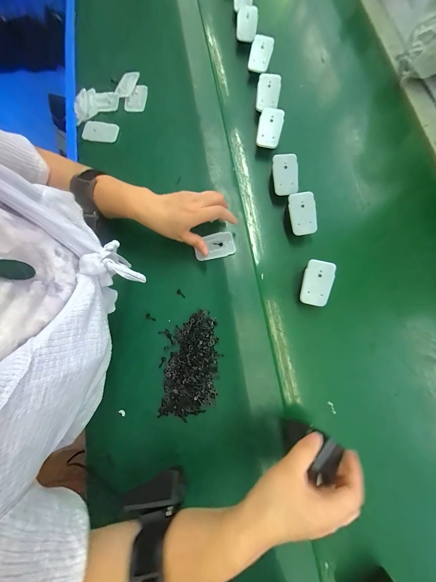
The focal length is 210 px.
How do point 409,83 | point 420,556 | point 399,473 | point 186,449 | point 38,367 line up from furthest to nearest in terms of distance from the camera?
point 399,473 → point 420,556 → point 409,83 → point 186,449 → point 38,367

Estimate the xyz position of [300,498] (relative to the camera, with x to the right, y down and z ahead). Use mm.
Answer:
(78, 197, 201)

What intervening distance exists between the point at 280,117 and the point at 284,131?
475 mm

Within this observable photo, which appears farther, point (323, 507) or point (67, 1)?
point (67, 1)

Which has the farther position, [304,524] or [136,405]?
[136,405]

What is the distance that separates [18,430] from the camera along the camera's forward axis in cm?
15.2

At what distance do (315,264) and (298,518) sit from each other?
0.290m

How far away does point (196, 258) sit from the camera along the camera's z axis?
367 mm

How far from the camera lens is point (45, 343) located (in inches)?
6.74

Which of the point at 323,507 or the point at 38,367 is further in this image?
the point at 323,507

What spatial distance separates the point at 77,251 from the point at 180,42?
61.2 centimetres

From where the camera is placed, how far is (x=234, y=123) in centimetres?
54.0

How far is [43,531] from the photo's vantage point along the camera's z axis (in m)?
0.178

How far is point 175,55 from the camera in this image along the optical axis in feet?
1.726

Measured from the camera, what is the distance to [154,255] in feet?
1.199

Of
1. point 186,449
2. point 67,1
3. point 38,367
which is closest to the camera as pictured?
point 38,367

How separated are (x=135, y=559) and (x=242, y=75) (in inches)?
31.16

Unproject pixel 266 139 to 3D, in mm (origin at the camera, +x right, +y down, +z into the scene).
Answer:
(91, -285, 398)

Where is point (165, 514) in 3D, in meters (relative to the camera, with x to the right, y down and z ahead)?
(-0.057, 0.241, 0.228)

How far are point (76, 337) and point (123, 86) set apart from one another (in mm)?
515

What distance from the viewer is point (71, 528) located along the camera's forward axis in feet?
0.671

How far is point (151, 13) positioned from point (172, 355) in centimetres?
86.0

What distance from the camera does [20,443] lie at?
154 millimetres
